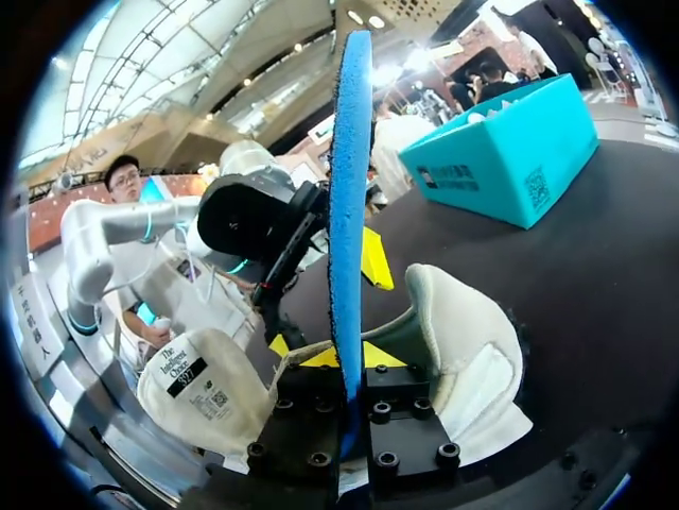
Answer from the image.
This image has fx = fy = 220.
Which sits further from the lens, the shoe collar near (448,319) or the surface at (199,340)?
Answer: The surface at (199,340)
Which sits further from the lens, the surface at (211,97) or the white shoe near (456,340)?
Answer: The surface at (211,97)
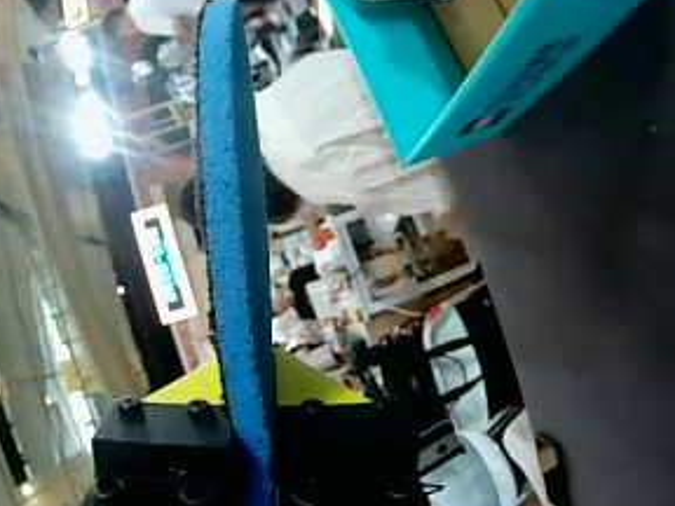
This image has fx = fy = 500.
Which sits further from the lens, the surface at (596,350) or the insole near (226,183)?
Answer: The surface at (596,350)
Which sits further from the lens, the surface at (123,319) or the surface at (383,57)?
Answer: The surface at (123,319)
